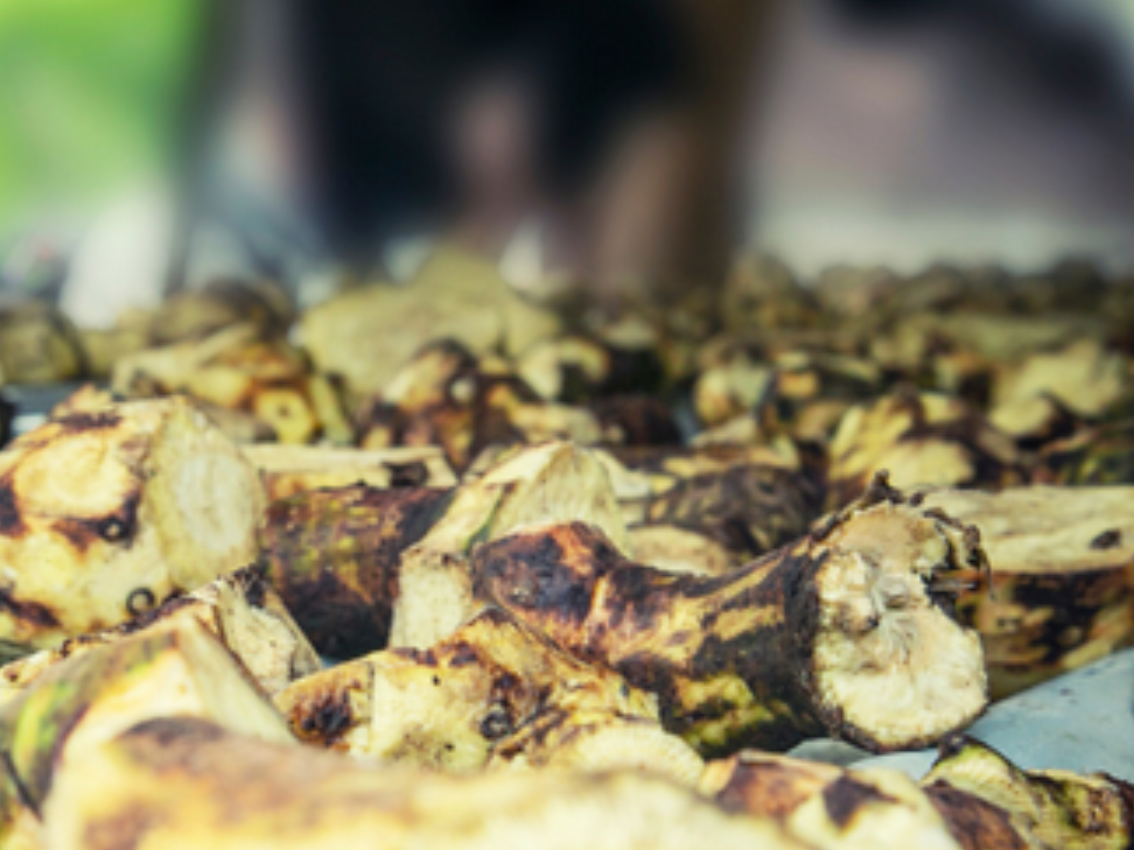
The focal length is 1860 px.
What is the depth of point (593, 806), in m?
0.186
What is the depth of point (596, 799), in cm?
18.7
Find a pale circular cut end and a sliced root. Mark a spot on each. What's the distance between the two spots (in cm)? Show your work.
Pale circular cut end: pixel (894, 634), depth: about 29.7 cm
Sliced root: pixel (771, 627), depth: about 30.3 cm
Difference in the image plane: about 1.9 cm
Depth difference = 30.3 - 29.7 = 0.6 cm
Distance = sqrt(difference in the image plane^2 + depth difference^2) = sqrt(1.9^2 + 0.6^2) = 2.0 cm
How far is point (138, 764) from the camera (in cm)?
20.8
